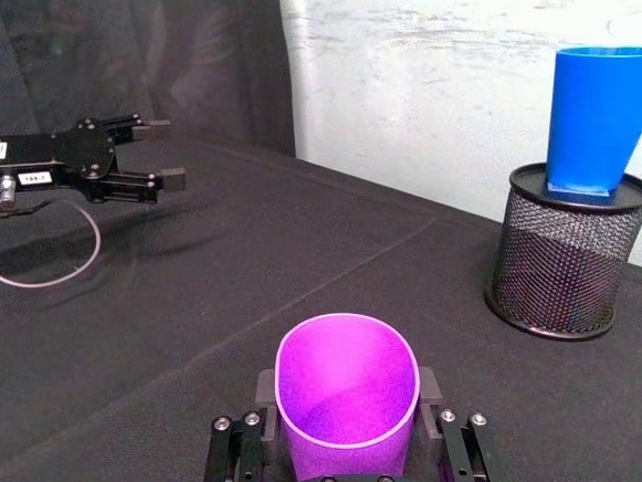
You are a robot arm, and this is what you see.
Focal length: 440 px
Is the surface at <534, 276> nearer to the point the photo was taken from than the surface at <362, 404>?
no
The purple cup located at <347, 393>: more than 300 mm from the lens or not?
no
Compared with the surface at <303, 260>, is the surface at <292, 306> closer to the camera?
yes
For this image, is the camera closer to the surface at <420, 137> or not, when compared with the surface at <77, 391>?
no
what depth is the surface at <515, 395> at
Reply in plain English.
Around 255 mm.
